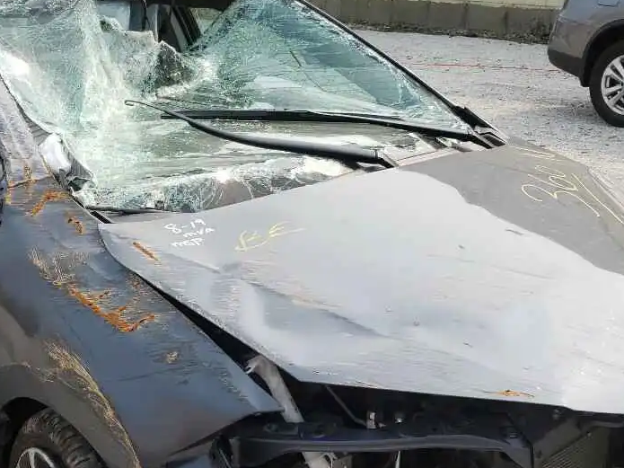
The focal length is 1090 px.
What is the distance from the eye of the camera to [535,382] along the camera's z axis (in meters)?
2.15

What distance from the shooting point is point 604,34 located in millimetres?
9774

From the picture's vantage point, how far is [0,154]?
2641 millimetres

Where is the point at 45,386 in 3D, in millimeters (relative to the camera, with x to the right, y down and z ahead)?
(-580, 333, 2312)

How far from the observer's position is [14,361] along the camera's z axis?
7.87 feet

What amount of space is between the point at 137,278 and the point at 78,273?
0.14 metres

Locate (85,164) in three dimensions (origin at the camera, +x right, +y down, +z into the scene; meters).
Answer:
(-0.58, -0.18, 2.78)

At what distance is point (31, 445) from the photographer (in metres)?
2.43

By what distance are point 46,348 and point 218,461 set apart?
496 mm

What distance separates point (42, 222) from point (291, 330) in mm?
685

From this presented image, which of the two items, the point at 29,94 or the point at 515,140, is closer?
the point at 29,94

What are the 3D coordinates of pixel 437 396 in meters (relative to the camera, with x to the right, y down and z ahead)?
(0.25, 0.33, 2.21)

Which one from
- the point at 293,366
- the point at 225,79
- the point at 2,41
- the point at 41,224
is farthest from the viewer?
the point at 225,79

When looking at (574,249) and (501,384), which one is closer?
(501,384)

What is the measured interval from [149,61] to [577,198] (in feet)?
4.47

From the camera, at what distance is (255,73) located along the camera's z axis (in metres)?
3.69

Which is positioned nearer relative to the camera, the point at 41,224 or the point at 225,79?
the point at 41,224

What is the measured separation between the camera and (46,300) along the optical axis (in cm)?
235

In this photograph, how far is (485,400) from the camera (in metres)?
2.17

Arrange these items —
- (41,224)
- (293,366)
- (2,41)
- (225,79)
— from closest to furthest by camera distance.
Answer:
(293,366) → (41,224) → (2,41) → (225,79)

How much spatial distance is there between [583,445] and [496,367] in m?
0.40

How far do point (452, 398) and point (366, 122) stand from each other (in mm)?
1350

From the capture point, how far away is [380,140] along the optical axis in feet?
10.7
